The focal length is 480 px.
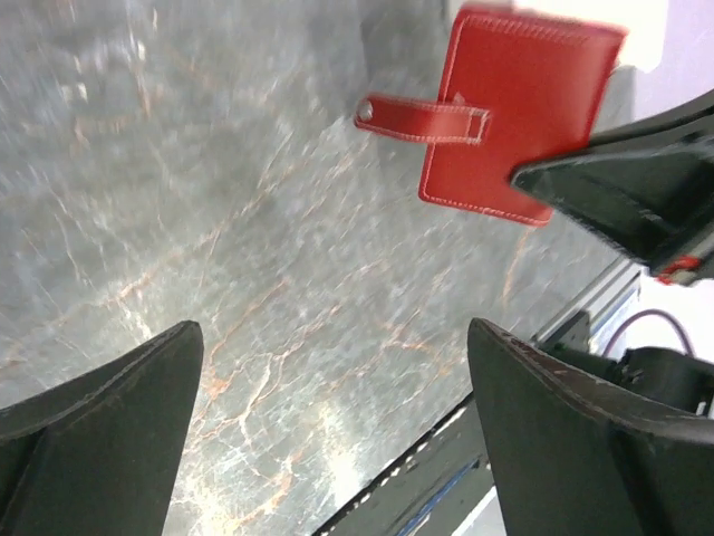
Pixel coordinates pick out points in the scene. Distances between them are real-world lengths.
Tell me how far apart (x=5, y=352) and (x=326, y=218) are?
6.76 inches

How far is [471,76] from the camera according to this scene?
0.767 ft

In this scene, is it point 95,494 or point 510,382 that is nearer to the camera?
point 95,494

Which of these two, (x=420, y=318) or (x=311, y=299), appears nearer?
(x=311, y=299)

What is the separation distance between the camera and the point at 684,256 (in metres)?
0.229

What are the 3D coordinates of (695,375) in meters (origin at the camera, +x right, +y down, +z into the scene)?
(0.293, 0.094, 0.426)

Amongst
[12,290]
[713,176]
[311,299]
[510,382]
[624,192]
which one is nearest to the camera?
[510,382]

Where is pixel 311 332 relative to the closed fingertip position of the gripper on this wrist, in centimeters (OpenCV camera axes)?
(-2.0, 2.0, 14.4)

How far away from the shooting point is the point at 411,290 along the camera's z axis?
35.5cm

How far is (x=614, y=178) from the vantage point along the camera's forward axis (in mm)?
239

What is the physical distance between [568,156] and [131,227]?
0.211 meters

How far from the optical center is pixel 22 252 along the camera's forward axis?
0.182m

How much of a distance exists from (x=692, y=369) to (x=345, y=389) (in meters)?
0.319

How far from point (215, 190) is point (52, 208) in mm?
72

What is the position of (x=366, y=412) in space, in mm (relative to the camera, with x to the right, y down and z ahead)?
(6, 101, 338)

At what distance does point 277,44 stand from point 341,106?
0.053 m

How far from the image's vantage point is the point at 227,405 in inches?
10.15

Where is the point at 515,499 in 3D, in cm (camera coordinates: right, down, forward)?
(3.6, 5.2, 10.9)

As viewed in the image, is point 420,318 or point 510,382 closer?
point 510,382

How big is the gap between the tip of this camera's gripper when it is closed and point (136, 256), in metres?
0.115

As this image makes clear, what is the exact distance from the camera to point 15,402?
18.7 cm

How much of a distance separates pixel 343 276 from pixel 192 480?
14.3 centimetres

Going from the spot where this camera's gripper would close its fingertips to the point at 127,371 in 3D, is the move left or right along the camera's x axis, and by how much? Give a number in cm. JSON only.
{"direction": "left", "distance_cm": 4.1}

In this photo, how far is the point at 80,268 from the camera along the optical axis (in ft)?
0.648

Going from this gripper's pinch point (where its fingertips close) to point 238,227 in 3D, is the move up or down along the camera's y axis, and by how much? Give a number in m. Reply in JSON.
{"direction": "up", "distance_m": 0.040}

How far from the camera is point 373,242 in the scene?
0.320 meters

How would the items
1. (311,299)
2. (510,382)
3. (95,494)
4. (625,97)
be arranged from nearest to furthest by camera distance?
(95,494) → (510,382) → (311,299) → (625,97)
